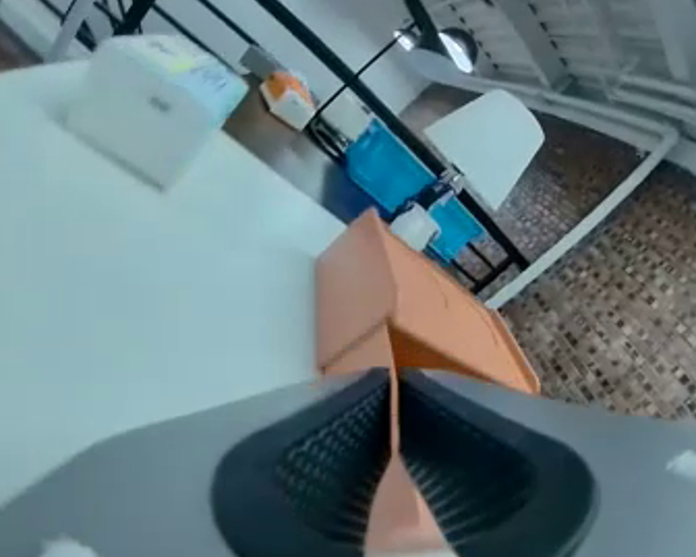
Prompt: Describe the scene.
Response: A gripper with dark, ridged fingers is at the edge of a white table, with an orange, box-like object between its fingers. A white box sits on the table. In the background are blue bins, a lamp, a white chair-like shape and a patterned brown floor.

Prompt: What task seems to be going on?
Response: The gripper seems to be grasping and handling an orange, box-like object at the table's edge.

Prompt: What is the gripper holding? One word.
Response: Box

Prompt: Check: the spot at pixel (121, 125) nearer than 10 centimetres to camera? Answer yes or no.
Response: no

